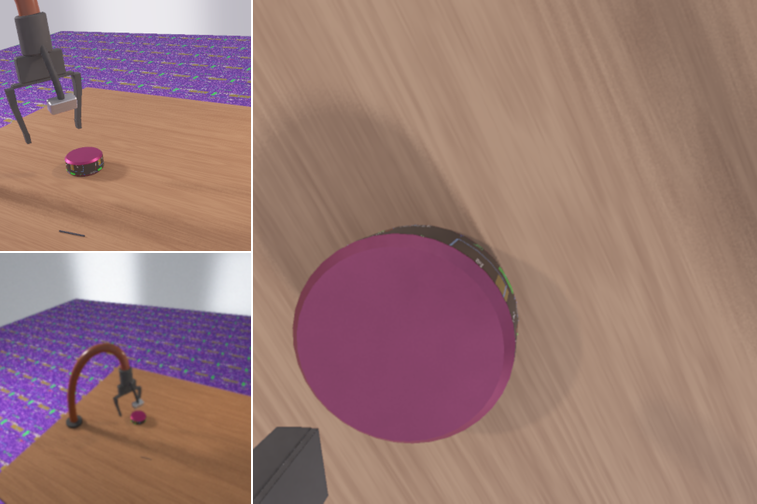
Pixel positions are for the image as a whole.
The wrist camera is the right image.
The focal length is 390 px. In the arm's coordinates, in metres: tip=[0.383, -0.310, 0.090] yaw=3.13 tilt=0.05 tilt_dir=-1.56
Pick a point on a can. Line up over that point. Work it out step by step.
Can: pixel (407, 333)
Where the gripper would land: (554, 301)
Offset right in the image ~ -0.056 m
Offset up in the image ~ -0.001 m
Image right, in the arm's axes = (cos(yaw), sin(yaw)) = (cos(3.13), sin(3.13)) = (-1.000, 0.012)
Image up, in the arm's axes = (-sin(yaw), cos(yaw)) = (-0.012, -1.000)
Move = offset right * image right + offset up * image up = -0.056 * (-1.000, 0.012) + (-0.001) * (-0.012, -1.000) = (0.056, 0.000) m
New position = tip + move = (0.383, -0.310) + (0.056, 0.000) = (0.439, -0.310) m
Distance to move = sqrt(0.056**2 + 0.000**2) = 0.056 m
Lined up to begin with (within 0.02 m)? 0.056 >= 0.02, so no
